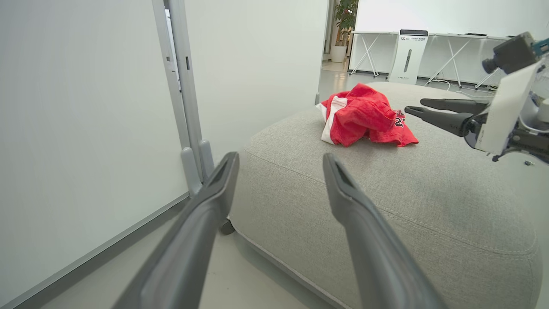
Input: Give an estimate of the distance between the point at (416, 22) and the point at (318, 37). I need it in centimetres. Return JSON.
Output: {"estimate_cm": 270.6}
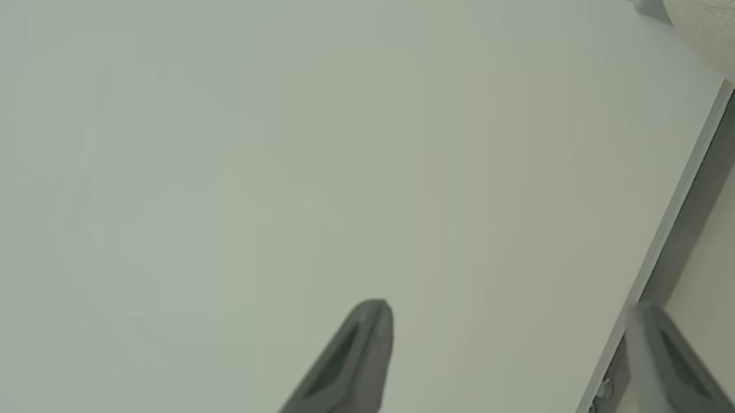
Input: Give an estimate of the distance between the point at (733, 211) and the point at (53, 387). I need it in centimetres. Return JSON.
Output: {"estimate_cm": 98.0}
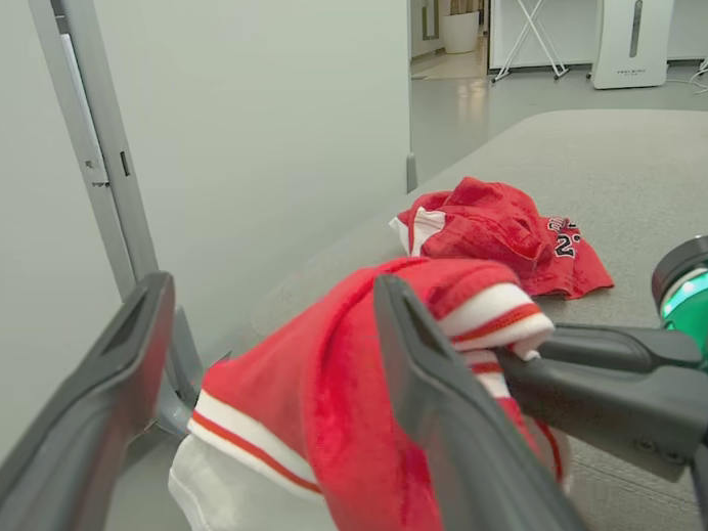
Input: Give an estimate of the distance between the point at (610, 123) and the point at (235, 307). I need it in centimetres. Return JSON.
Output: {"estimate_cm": 79.2}
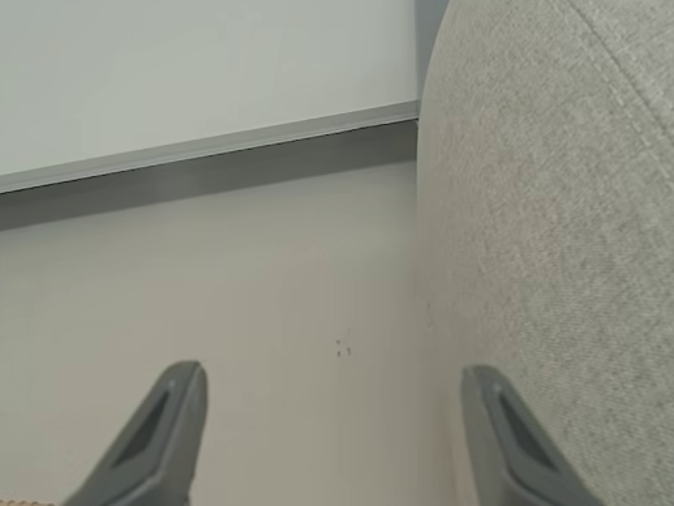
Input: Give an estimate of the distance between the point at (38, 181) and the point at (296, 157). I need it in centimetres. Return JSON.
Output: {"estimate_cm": 28.5}
